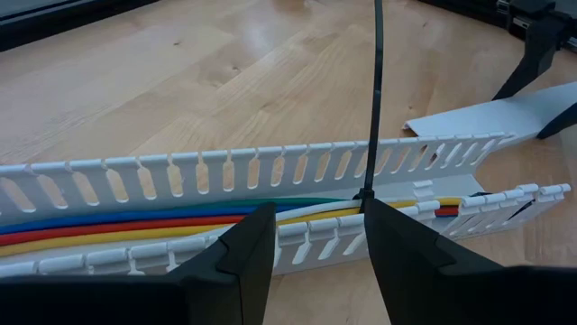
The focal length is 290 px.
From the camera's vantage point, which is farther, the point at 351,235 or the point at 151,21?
the point at 151,21

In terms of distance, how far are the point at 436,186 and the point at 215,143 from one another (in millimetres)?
168

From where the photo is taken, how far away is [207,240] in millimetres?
107

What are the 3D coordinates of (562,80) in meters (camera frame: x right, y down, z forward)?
(0.359, -0.112, 0.383)

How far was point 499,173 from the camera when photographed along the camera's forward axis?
0.24 meters

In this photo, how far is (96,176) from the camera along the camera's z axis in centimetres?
14.5

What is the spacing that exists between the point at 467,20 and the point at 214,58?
1.455 ft

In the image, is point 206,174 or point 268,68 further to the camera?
point 268,68

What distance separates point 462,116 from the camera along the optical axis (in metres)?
0.28

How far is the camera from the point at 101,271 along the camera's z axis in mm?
102

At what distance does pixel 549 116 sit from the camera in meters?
0.30

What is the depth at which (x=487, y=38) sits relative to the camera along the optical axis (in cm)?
44.5

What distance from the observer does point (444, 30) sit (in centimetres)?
44.0

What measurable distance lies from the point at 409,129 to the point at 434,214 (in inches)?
5.39

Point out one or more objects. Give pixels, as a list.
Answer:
- cables (135, 225)
- black ziptie (377, 90)

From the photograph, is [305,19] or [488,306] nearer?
[488,306]

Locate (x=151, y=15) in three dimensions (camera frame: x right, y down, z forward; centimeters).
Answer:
(-15.7, -16.9, 32.7)

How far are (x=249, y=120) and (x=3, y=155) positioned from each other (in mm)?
158
